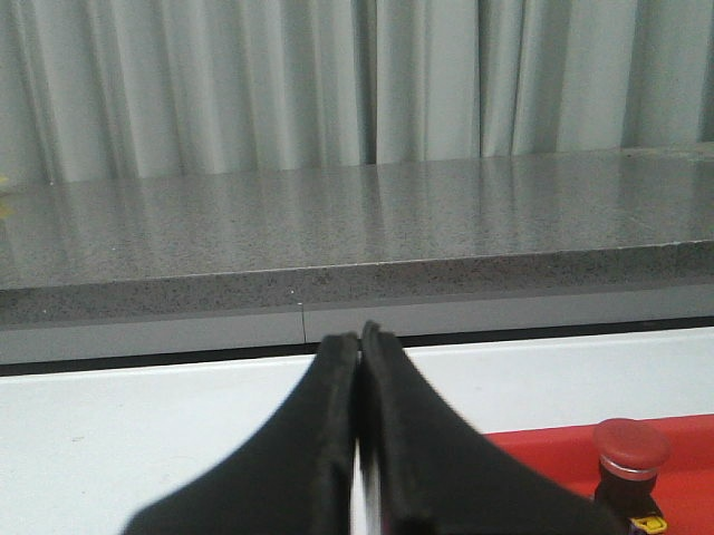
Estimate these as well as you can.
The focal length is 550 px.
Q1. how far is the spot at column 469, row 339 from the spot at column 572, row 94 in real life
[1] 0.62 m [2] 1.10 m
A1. 1

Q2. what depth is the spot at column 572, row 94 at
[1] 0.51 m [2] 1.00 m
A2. 2

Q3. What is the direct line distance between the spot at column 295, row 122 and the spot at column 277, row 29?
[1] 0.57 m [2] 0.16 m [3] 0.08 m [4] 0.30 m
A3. 2

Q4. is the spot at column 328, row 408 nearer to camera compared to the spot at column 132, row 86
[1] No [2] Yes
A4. 2

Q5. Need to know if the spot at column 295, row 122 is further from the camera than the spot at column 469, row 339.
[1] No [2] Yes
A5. 2

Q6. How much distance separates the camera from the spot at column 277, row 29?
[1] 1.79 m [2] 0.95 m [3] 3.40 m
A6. 2

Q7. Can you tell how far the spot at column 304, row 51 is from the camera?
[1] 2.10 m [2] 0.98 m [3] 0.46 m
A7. 2

